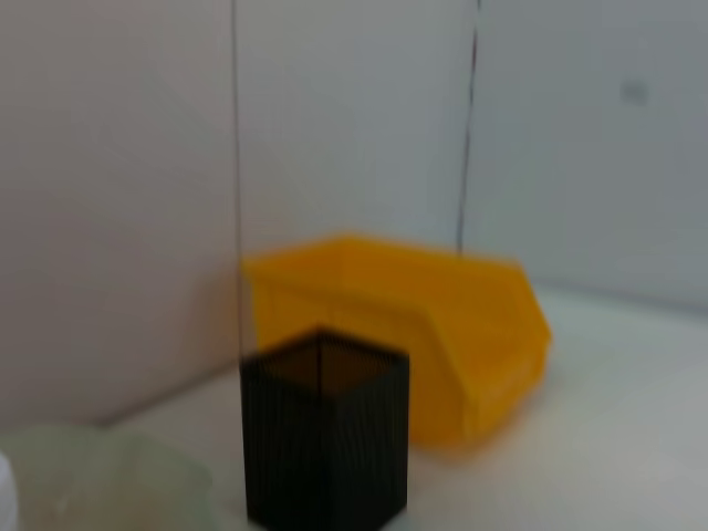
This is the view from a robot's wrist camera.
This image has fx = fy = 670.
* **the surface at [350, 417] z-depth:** 35.5 centimeters
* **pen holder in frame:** Y
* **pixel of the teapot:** Not visible
